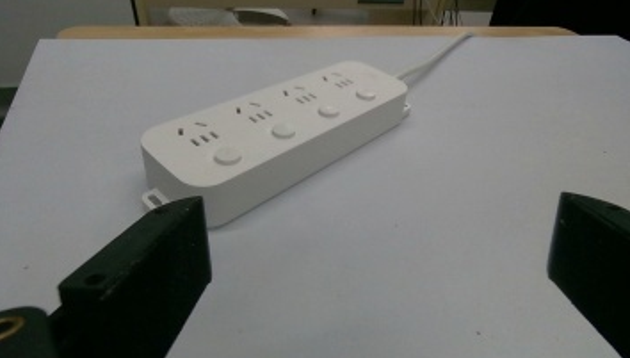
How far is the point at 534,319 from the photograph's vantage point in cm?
18.8

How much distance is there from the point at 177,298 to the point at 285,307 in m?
0.109

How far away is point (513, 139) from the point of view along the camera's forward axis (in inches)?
12.80

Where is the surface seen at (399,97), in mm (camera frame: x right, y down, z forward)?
(67, -65, 303)

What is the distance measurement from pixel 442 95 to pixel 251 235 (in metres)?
0.255

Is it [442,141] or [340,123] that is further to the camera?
[442,141]

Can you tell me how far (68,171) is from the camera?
0.798 feet

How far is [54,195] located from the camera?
22.7cm

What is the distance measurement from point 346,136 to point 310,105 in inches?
1.30

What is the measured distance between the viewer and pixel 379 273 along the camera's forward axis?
0.203 m

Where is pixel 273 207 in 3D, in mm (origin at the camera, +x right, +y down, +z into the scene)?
(-25, 17, 235)

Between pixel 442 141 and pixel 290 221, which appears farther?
pixel 442 141

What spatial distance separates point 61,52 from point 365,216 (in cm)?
31.7

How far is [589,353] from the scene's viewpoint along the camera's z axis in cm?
17.7

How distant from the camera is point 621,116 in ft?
1.268

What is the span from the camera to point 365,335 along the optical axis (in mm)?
175

